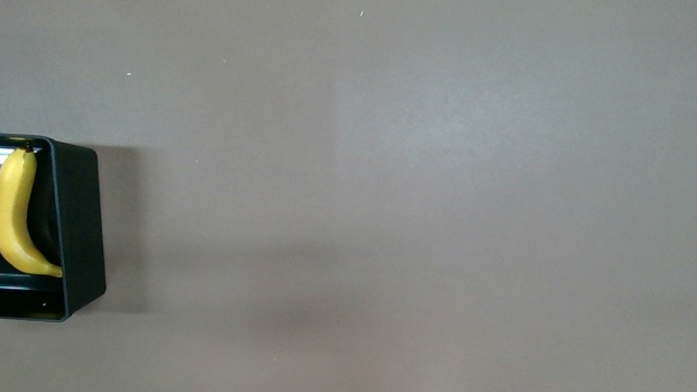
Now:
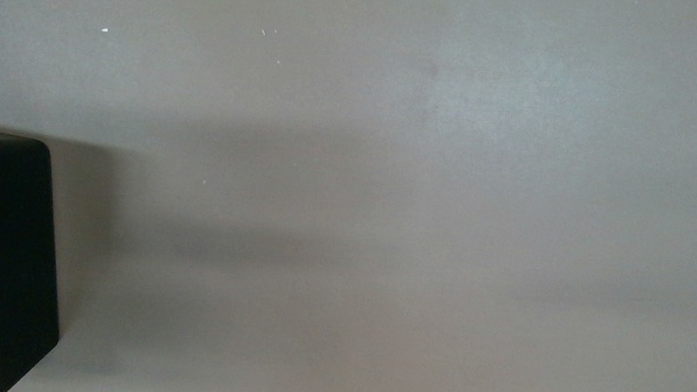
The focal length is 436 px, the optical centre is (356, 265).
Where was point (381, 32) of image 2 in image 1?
[296, 52]
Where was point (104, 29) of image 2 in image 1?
[128, 73]
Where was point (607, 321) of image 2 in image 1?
[488, 225]
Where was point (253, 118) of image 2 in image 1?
[224, 116]
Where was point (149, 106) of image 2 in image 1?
[159, 118]
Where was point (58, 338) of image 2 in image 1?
[105, 288]
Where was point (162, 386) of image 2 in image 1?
[179, 320]
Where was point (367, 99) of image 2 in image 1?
[294, 94]
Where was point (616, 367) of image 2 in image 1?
[504, 261]
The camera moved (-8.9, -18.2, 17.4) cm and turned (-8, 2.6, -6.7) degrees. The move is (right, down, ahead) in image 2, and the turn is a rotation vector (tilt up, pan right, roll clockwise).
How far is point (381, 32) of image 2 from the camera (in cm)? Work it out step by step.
In image 1: (296, 52)
Lens distortion: small
Without the rotation = (296, 52) rotated by (8, -2.6, 6.7) degrees = (301, -39)
Shift in x = 301 − 381 = -80 px
Pixels from centre = 301 − 356 = -55 px
Depth = (focal length × move right − pixels from centre × move ahead) / shift = (436 × (-8.9) − (-55) × 17.4) / (-80) = (-3880.4 − (-957)) / (-80) = -2923.4 / (-80) = 36.5 cm
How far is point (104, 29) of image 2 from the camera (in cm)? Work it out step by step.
In image 1: (128, 73)
Lens distortion: small
Without the rotation = (128, 73) rotated by (8, -2.6, 6.7) degrees = (113, -41)
Shift in y = -41 − 29 = -70 px
Pixels from centre = -41 − 265 = -306 px
Depth = (focal length × move down − pixels from centre × move ahead) / shift = (436 × (-18.2) − (-306) × 17.4) / (-70) = (-7935.2 − (-5324.4)) / (-70) = -2610.8 / (-70) = 37.3 cm
